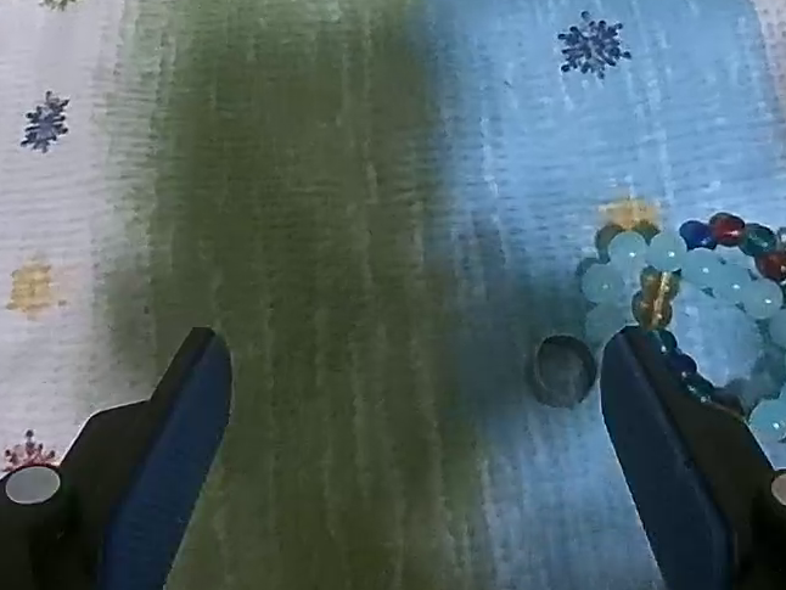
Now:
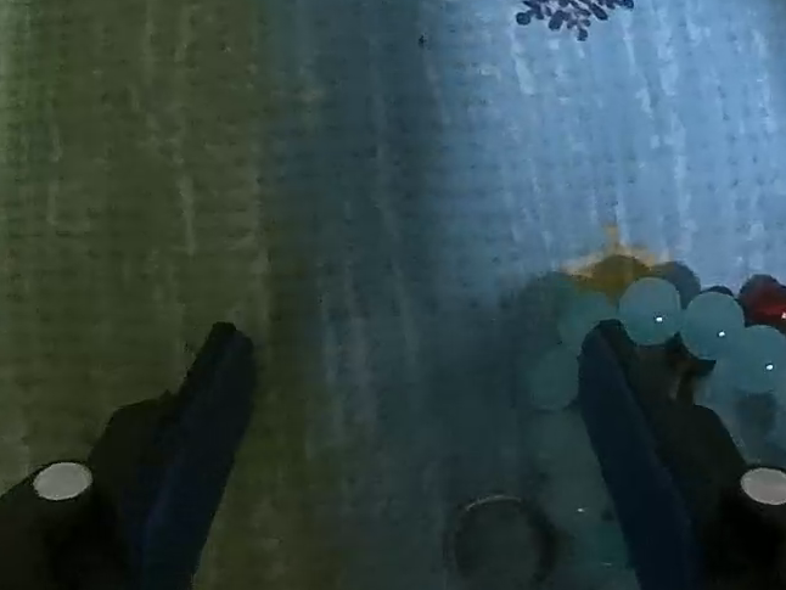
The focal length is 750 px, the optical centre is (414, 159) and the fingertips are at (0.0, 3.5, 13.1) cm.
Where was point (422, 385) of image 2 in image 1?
[512, 277]
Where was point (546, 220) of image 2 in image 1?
[585, 184]
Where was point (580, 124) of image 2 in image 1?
[603, 129]
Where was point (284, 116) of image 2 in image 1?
[429, 127]
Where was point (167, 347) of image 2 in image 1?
[360, 256]
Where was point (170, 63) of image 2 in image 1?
[359, 100]
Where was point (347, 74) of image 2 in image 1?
[465, 104]
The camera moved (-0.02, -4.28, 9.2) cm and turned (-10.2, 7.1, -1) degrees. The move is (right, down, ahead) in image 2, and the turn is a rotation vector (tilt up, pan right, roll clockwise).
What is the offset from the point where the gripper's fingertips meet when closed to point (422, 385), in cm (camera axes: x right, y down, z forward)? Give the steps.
Match in image 1: (512, 277)
Lens distortion: small
With the camera's turn undone = (512, 277) rotated by (10.2, -7.1, 1) degrees = (417, 143)
Shift in y = 143 - 385 = -242 px
Pixels from centre = 143 - 159 = -16 px
Depth = (focal length * move down - pixels from centre * move ahead) / shift = (750 * (-4.28) - (-16) * 9.2) / (-242) = (-3210 - (-147.2)) / (-242) = -3062.8 / (-242) = 12.7 cm
Right of the camera = (x - centre x) * depth / focal length = (422 - 414) * 12.7 / 750 = 0.1 cm
Down from the camera = (y - centre y) * depth / focal length = (385 - 159) * 12.7 / 750 = 3.8 cm
Offset = (right, down, depth) - fingertips = (0.1, 3.8, 12.7) - (0.0, 3.5, 13.1) = (0.1, 0.3, -0.4) cm
Would the fingertips close on that exact spot? yes
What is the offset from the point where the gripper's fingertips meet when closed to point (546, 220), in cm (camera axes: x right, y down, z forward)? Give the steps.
Match in image 1: (585, 184)
Lens distortion: small
With the camera's turn undone = (585, 184) rotated by (10.2, -7.1, 1) degrees = (491, 53)
Shift in y = 53 - 220 = -167 px
Pixels from centre = 53 - 159 = -106 px
Depth = (focal length * move down - pixels from centre * move ahead) / shift = (750 * (-4.28) - (-106) * 9.2) / (-167) = (-3210 - (-975.2)) / (-167) = -2234.8 / (-167) = 13.4 cm
Right of the camera = (x - centre x) * depth / focal length = (546 - 414) * 13.4 / 750 = 2.4 cm
Down from the camera = (y - centre y) * depth / focal length = (220 - 159) * 13.4 / 750 = 1.1 cm
Offset = (right, down, depth) - fingertips = (2.4, 1.1, 13.4) - (0.0, 3.5, 13.1) = (2.4, -2.4, 0.3) cm
Would the fingertips close on that exact spot? no
